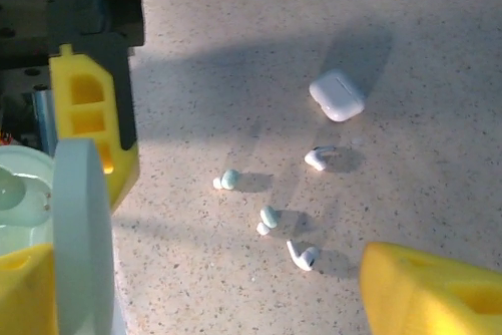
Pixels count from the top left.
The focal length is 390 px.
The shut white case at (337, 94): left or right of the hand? Right.
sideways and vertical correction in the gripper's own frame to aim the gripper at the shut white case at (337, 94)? Right 0.134 m and down 0.091 m.
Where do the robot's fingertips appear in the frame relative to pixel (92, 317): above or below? Above.
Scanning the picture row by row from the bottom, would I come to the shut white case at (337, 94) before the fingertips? No.
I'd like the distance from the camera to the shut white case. About 0.419 m.
